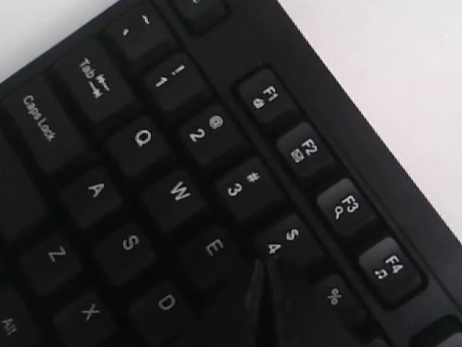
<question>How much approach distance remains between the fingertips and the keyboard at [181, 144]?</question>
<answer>The keyboard at [181, 144] is 1.5 in ahead.</answer>
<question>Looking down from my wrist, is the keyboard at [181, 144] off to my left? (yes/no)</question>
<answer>Yes.</answer>
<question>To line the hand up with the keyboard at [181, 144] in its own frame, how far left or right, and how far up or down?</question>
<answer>It's 0.9 in to the left and 1.3 in up.</answer>
